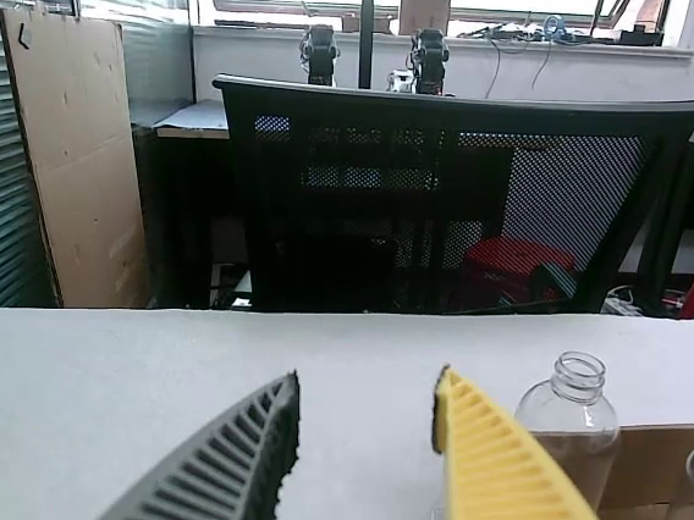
Input: Depth-wise, which is further back, the point at x=402, y=123 or the point at x=33, y=99?
Output: The point at x=33, y=99
Input: Estimate how far from the lens the point at x=22, y=27 is. (in m) A rough figure will do.
Output: ~0.9 m
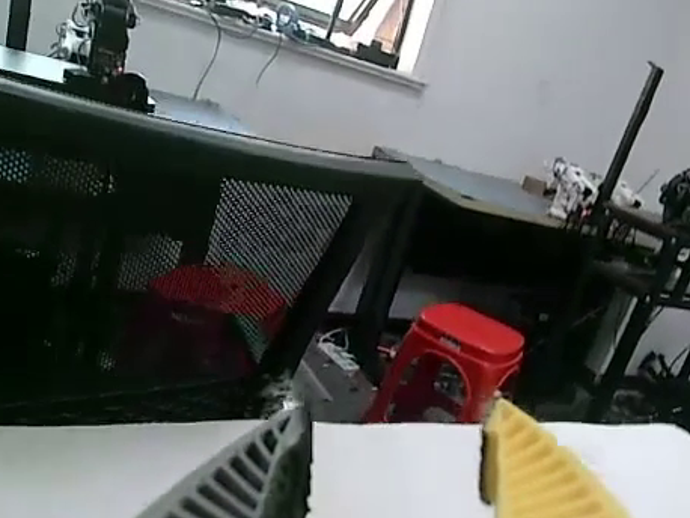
Input: Estimate how far from the lens the point at x=196, y=425 is. (in m) A rough figure will do.
Output: ~0.4 m
